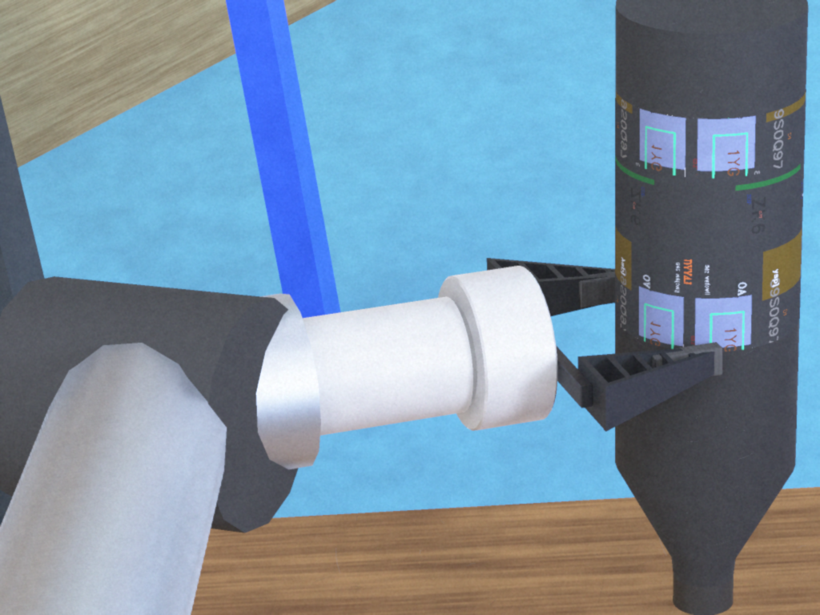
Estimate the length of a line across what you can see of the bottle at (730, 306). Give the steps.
Real size ~ 8.7 cm
Edge pixels: (615, 306), (799, 307)
Size in the image = sqrt((799 - 615)**2 + (307 - 306)**2) = 184 px
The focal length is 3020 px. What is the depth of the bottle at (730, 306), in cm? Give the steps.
Depth = focal length * real size / size in the image = 3020 * 8.7 / 184 = 142.8 cm
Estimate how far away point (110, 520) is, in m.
1.130
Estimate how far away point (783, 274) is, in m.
1.404
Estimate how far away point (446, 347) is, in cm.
138.1
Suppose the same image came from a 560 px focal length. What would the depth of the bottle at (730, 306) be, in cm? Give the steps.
Depth = focal length * real size / size in the image = 560 * 8.7 / 184 = 26.5 cm
